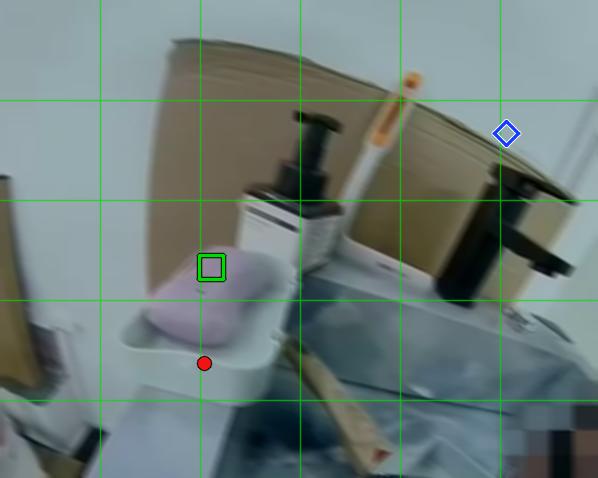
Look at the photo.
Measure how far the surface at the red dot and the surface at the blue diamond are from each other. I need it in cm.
46.3
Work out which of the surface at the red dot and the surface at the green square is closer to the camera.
surface at the red dot
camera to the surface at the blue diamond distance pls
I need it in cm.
36.1
